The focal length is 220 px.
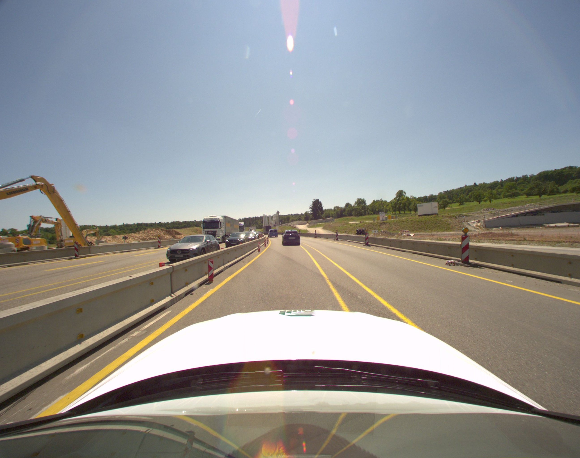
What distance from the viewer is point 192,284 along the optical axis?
223 inches

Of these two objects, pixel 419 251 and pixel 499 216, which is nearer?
pixel 419 251

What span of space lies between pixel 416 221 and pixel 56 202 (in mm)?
61422

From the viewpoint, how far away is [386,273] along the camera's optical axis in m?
7.44

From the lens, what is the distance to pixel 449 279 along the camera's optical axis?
20.9 ft

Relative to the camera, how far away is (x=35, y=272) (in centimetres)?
992

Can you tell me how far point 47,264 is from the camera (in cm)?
1309

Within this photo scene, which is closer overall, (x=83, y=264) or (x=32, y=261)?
(x=83, y=264)

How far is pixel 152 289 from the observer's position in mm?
4160

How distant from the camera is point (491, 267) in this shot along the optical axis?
25.9ft

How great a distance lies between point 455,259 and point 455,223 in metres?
47.2

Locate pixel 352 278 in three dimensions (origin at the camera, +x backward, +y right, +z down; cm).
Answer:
(-670, 182, 156)

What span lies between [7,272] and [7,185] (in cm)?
1381

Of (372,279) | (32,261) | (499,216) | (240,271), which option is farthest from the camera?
(499,216)

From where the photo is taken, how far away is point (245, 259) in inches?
461

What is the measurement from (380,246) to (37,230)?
47046 millimetres

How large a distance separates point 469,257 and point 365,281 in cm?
539

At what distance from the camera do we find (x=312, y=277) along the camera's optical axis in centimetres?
696

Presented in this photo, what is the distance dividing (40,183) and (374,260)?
2945 cm

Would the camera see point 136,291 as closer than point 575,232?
Yes

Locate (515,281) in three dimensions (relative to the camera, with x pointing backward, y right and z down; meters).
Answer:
(-5.93, 6.05, 1.44)

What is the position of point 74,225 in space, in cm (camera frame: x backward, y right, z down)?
(-2288, -2312, -23)

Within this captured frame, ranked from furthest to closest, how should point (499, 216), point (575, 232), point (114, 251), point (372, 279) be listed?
1. point (499, 216)
2. point (575, 232)
3. point (114, 251)
4. point (372, 279)
